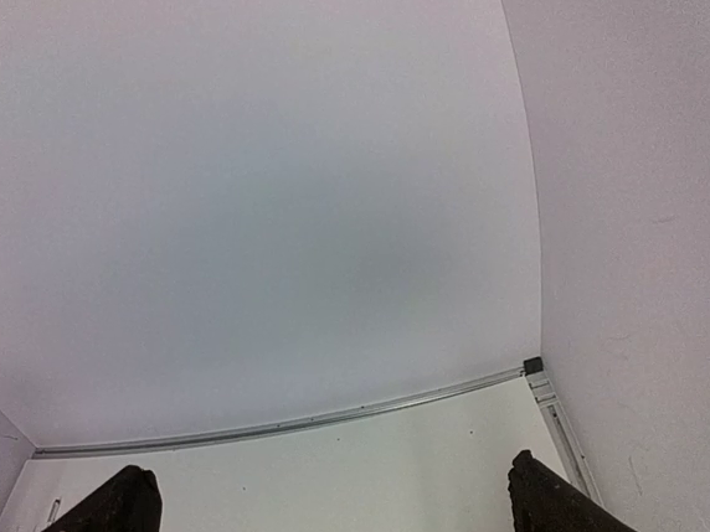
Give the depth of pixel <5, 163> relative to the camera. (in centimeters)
~43.0 cm.
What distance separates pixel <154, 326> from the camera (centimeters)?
~58.7 cm.
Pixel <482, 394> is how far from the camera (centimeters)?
~62.2 cm.
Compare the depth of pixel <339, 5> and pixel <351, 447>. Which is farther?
Pixel <351, 447>.
